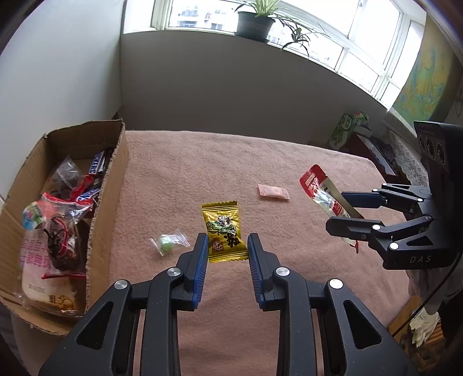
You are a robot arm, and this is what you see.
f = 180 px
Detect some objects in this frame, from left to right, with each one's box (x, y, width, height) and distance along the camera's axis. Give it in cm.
- Snickers bar: [76, 187, 24, 16], 14.2 cm
- Snickers bar: [88, 148, 26, 27], 18.9 cm
- yellow snack packet: [202, 201, 46, 61], 12.7 cm
- pink candy packet: [258, 184, 31, 16], 25.3 cm
- clear red snack package: [300, 165, 59, 88], 15.7 cm

